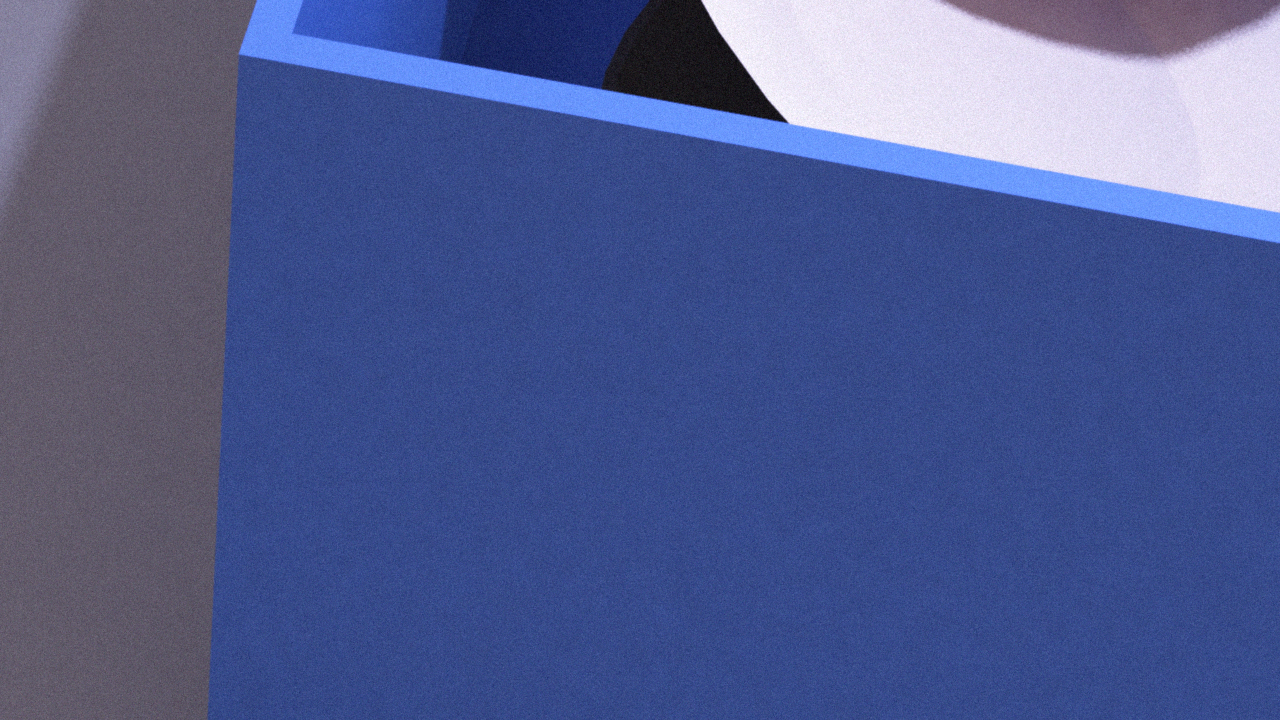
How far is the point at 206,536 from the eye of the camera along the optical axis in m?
0.851

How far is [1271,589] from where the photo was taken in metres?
0.684

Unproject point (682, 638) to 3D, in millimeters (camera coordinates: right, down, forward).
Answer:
(8, 51, 716)

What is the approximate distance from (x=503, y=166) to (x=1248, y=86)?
10.33 inches

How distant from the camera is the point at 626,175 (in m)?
0.638

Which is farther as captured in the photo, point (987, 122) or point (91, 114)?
point (91, 114)

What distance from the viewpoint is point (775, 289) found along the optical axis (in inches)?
25.61

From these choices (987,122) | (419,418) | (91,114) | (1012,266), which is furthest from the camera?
(91,114)

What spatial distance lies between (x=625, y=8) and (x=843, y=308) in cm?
34.5

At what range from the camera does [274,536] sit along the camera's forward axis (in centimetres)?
71.2

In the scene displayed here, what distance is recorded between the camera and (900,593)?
698 millimetres

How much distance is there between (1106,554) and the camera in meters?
0.683

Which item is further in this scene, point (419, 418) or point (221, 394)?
point (221, 394)

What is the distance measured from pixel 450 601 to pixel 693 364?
8.1 centimetres

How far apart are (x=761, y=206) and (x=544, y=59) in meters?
0.337

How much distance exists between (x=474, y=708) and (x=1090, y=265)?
0.167 meters

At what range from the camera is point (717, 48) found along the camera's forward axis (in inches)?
34.82

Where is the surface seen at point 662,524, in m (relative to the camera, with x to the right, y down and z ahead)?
(0.004, 0.029, 0.695)

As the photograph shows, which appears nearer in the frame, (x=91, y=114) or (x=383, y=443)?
(x=383, y=443)

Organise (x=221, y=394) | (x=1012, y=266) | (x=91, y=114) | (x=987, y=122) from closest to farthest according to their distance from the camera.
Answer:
1. (x=1012, y=266)
2. (x=987, y=122)
3. (x=221, y=394)
4. (x=91, y=114)

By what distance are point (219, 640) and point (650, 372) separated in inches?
4.58

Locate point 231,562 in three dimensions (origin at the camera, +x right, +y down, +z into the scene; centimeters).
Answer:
(-7.5, 3.7, 71.9)

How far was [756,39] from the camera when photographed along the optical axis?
2.456 ft
